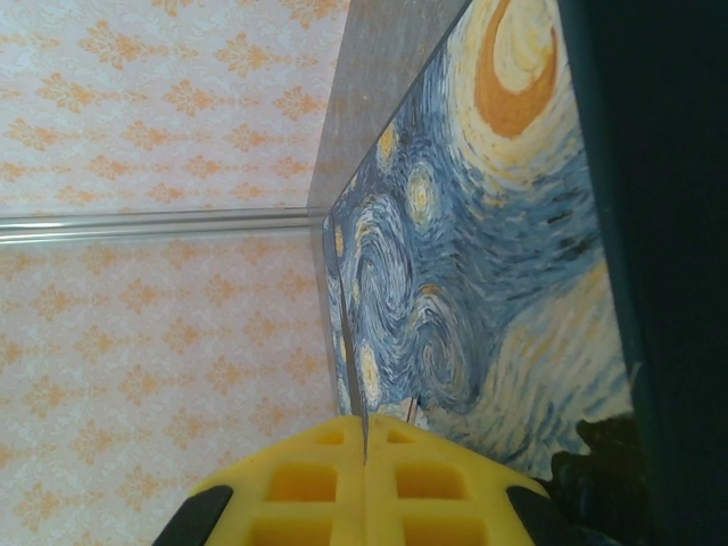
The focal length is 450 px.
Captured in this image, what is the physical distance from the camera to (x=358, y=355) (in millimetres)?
163

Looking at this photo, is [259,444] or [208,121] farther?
[259,444]

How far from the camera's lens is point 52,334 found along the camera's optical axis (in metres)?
0.664

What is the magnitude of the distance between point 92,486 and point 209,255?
1.232ft

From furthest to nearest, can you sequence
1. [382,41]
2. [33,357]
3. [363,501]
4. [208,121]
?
[33,357] → [208,121] → [382,41] → [363,501]

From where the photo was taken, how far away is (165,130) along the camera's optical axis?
555 mm

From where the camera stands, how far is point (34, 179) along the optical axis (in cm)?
60.5

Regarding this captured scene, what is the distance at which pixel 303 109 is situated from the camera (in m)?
0.554

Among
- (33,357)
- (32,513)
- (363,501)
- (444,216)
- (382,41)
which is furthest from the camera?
(33,357)

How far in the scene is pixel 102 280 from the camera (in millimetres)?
708

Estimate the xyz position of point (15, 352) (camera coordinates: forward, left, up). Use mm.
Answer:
(646, 519, -122)

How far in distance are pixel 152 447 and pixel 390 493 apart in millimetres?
703

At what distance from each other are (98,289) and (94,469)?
0.266 m

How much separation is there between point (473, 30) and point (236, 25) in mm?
429

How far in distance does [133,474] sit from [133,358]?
16.6 cm

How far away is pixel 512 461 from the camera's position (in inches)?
2.99

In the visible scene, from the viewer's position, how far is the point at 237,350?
71.9 cm

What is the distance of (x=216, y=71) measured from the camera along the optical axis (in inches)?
18.81

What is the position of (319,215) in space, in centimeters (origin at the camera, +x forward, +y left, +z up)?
(64.3, 7.2, 7.8)

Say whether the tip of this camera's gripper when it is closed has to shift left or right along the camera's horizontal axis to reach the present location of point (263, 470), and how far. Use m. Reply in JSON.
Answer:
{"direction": "left", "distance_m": 0.017}

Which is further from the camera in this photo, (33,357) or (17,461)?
(33,357)

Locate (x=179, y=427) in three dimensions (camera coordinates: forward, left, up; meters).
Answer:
(0.662, 0.284, -0.237)

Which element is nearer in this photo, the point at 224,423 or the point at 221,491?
the point at 221,491

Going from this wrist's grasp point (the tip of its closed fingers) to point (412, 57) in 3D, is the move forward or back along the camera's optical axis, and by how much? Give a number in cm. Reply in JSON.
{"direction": "forward", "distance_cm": 18.7}

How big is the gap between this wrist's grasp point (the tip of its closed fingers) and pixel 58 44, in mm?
507

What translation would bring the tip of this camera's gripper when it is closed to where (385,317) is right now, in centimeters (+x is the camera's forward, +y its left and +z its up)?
(4.0, -0.5, 2.1)

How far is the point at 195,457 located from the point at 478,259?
2.275 ft
